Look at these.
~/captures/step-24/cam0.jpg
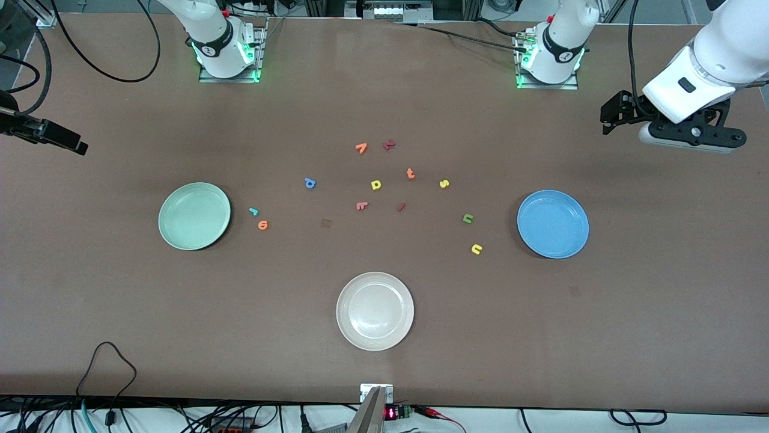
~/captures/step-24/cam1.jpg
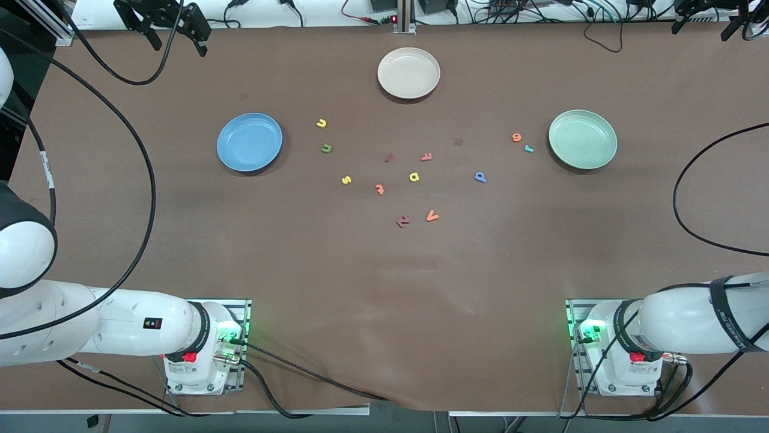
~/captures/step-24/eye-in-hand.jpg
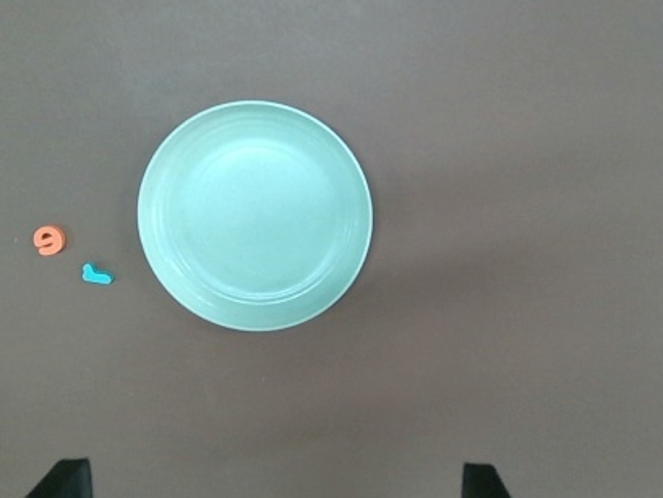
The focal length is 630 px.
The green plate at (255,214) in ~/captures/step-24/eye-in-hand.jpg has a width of 20 centimetres.
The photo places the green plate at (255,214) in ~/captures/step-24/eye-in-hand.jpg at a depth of 55 centimetres.
